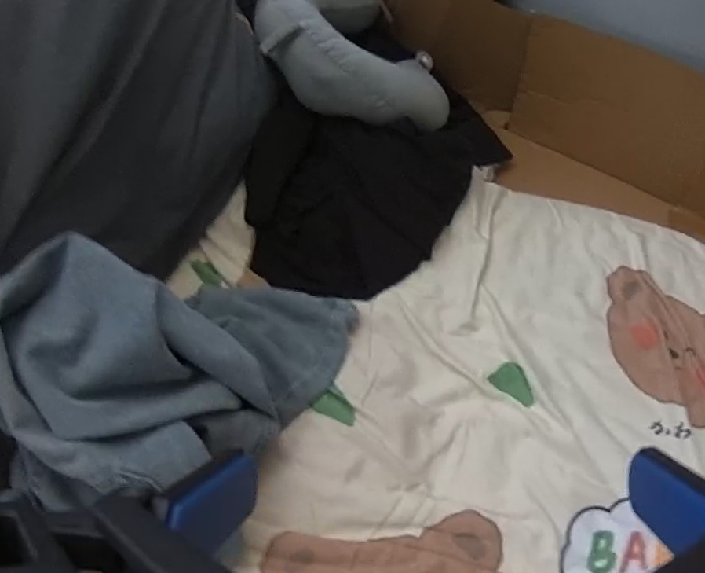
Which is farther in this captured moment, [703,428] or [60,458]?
[703,428]

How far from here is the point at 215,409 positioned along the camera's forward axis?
48.3 cm

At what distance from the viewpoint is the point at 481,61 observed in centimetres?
82.8

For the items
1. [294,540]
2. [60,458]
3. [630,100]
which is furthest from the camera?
[630,100]

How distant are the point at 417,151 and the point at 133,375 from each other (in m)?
0.408

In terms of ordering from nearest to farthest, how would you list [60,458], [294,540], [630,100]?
[60,458] → [294,540] → [630,100]

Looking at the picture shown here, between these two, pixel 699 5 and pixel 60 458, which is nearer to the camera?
pixel 60 458

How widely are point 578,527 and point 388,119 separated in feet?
1.613

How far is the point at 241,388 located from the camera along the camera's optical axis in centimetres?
48.7

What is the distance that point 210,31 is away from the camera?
60.2 cm

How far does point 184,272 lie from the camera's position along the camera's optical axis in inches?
27.08

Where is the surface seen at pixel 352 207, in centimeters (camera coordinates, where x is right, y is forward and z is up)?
(-0.1, 67.1, 9.1)

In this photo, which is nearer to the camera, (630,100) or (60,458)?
(60,458)

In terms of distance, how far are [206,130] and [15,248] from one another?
0.846ft

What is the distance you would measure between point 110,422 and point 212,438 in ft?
0.309

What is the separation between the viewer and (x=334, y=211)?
0.676 meters

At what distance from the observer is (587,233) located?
74.0cm

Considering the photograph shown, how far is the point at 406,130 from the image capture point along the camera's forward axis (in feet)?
2.170

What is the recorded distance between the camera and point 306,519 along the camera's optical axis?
51.8 cm

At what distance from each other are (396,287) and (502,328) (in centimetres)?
13.1

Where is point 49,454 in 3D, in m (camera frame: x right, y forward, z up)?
(-0.240, 0.393, -0.125)

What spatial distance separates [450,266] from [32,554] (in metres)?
0.639

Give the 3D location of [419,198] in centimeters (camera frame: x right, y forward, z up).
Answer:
(7.5, 65.1, 10.0)
